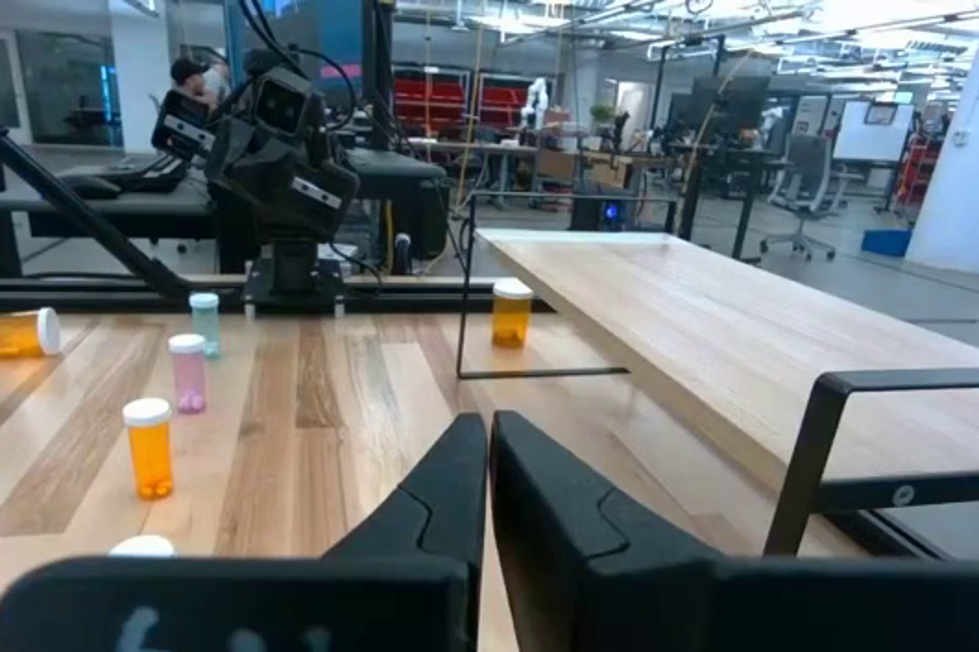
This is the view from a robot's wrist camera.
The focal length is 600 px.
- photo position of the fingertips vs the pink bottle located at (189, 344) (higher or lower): Lower
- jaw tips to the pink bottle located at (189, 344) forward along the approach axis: 342 mm
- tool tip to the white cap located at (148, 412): 318 mm
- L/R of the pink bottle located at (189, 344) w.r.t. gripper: Left
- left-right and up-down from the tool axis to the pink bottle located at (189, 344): Left by 203 mm; down by 116 mm
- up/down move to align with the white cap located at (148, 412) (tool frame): Down by 117 mm
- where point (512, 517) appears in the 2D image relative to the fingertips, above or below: Below
